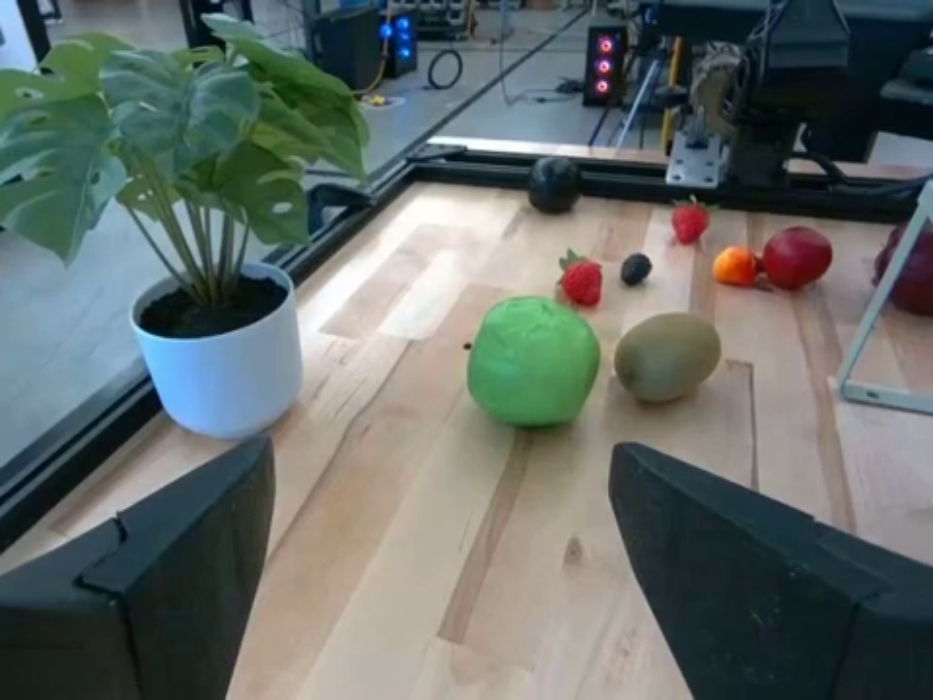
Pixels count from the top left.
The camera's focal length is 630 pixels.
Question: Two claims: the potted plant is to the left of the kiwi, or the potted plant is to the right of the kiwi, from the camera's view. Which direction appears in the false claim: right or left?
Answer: Right

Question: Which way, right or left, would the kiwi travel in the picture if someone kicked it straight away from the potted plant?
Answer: Right

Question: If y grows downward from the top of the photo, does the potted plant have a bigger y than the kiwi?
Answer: No

